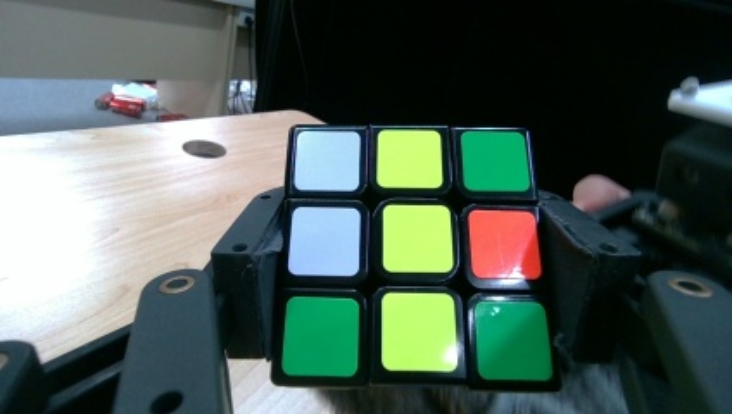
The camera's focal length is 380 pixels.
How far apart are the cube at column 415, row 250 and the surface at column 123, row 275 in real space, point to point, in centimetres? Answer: Around 24.7 cm.
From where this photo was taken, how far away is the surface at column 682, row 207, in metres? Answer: Somewhere near 0.159 m.
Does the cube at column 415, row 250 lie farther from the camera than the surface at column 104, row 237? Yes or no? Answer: No.
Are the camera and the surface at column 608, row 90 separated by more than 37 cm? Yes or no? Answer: Yes.
